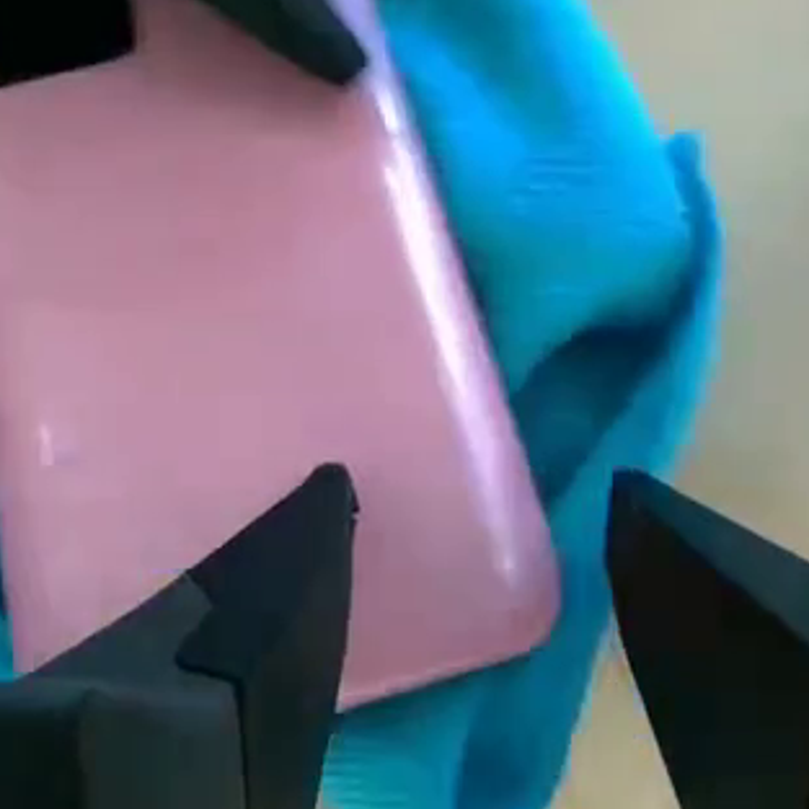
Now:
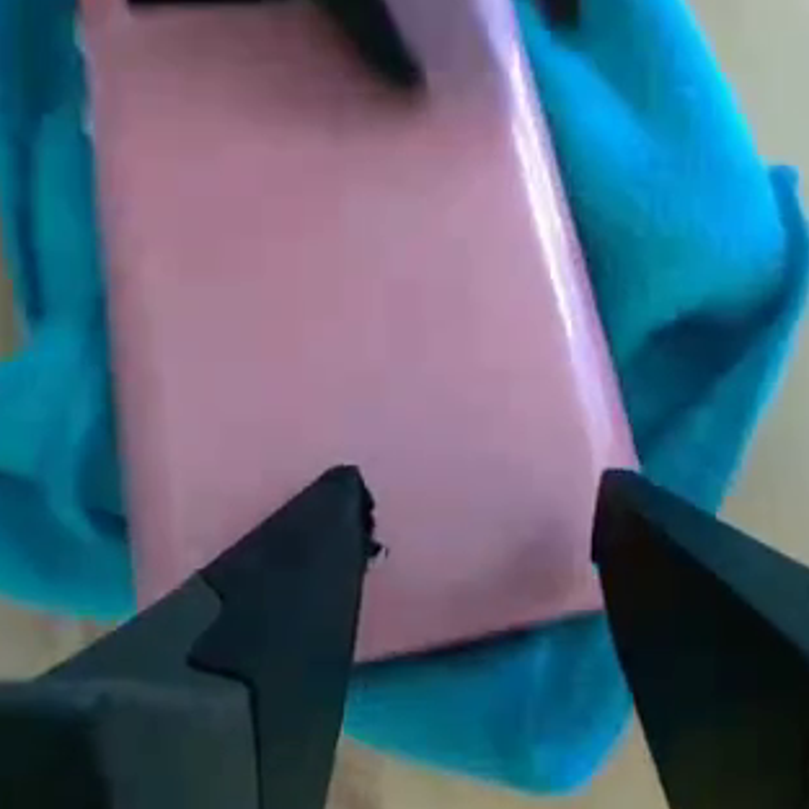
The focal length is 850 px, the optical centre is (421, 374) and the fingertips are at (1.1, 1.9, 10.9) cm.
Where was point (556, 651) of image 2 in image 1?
[486, 701]
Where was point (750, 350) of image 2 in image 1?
[665, 350]
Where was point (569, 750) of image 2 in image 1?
out of view
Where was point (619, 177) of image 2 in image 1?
[498, 185]
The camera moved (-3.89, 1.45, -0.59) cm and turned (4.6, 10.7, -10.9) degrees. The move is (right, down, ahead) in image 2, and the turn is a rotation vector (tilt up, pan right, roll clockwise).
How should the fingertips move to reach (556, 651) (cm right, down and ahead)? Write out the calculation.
In image 1: (486, 701)
Lens distortion: small
Corrected for the turn = (486, 701) rotated by (-4.6, -10.7, 10.9) degrees = (254, 777)
Disparity in x = 254 − 556 = -302 px
Pixels from centre = 254 − 421 = -167 px
Depth = (focal length × move right − pixels from centre × move ahead) ÷ disparity = (850 × (-3.89) − (-167) × (-0.59)) ÷ (-302) = (-3306.5 − 98.53) ÷ (-302) = -3405.03 ÷ (-302) = 11.3 cm
Right of the camera = (x − centre x) × depth ÷ focal length = (556 − 421) × 11.3 ÷ 850 = 1.8 cm
Down from the camera = (y − centre y) × depth ÷ focal length = (651 − 374) × 11.3 ÷ 850 = 3.7 cm
Offset = (right, down, depth) − fingertips = (1.8, 3.7, 11.3) − (1.1, 1.9, 10.9) = (0.7, 1.8, 0.4) cm
Is that point where the fingertips would close? no
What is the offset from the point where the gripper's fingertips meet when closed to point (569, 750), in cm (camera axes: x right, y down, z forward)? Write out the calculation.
In image 1: out of view, so can't triangulate
Depth ≈ 12.0 cm
Right of the camera = (x − centre x) × depth ÷ focal length = (569 − 421) × 12.0 ÷ 850 = 2.1 cm
Down from the camera = (y − centre y) × depth ÷ focal length = (750 − 374) × 12.0 ÷ 850 = 5.3 cm
Offset = (right, down, depth) − fingertips = (2.1, 5.3, 12.0) − (1.1, 1.9, 10.9) = (1.0, 3.4, 1.1) cm
Is that point where the fingertips would close? no
